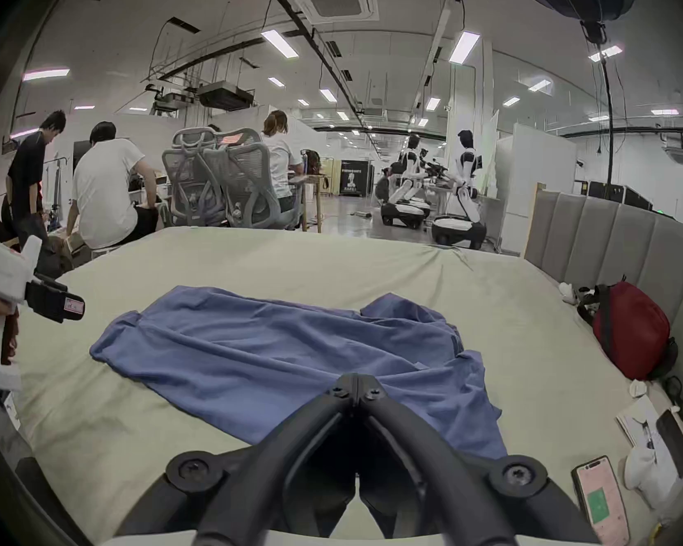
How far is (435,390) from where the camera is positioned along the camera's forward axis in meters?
0.252

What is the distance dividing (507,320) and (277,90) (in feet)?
28.462

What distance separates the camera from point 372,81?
19.433 ft

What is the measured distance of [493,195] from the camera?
9.225 ft

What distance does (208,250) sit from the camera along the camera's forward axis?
0.801 metres

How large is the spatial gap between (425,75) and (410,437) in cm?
778.7

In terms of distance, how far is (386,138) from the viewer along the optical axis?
663.6 cm

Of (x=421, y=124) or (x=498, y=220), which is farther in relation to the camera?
(x=421, y=124)

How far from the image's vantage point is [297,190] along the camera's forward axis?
169.7 cm

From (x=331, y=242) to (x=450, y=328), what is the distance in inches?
25.74

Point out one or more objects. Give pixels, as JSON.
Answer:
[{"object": "grey padded headboard", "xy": [633, 231]}]

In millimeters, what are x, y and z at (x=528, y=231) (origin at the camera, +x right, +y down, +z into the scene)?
(887, -199, 861)

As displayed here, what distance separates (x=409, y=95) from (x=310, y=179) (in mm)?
7017

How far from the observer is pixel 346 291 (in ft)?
1.806

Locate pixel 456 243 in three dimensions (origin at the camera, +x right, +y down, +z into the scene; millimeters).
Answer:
(1443, -381, 2687)

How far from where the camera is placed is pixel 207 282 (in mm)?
558

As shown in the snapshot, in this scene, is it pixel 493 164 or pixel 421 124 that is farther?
pixel 421 124

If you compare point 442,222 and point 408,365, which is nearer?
point 408,365
